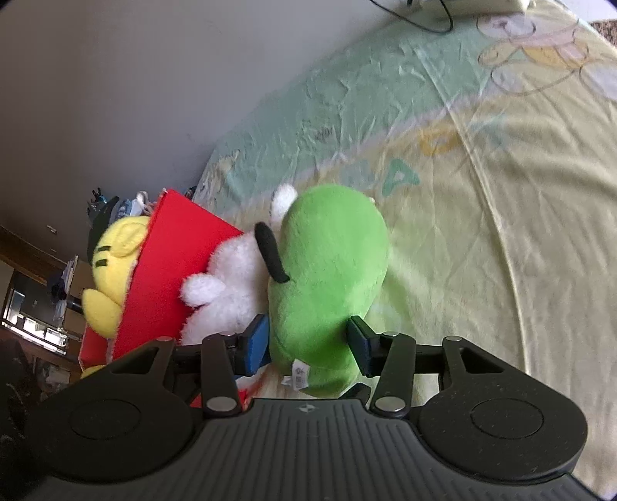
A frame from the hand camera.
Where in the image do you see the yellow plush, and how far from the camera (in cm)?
x=116, y=266, 18.5 cm
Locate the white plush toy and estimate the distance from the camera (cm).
x=228, y=285, 19.4 cm
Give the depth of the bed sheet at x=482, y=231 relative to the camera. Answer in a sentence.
That's 15.7 cm.
